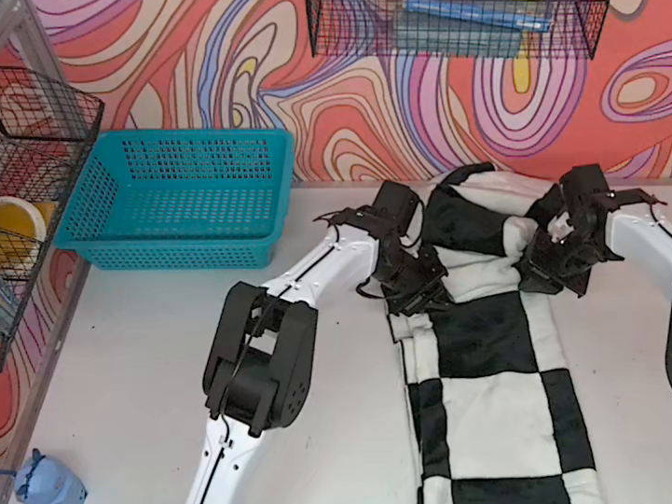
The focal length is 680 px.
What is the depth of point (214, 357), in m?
0.673
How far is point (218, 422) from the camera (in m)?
0.667
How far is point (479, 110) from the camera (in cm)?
115.1
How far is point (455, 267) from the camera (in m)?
1.067
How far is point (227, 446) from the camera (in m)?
0.663
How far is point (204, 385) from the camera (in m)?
0.678
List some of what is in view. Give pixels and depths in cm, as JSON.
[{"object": "teal plastic basket", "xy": [158, 200], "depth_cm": 120.9}]
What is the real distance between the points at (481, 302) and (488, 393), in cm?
15.0
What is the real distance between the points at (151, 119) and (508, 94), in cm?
60.4
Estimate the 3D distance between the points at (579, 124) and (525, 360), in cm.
43.8
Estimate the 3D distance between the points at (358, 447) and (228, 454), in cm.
28.5
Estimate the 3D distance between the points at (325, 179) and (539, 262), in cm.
46.3
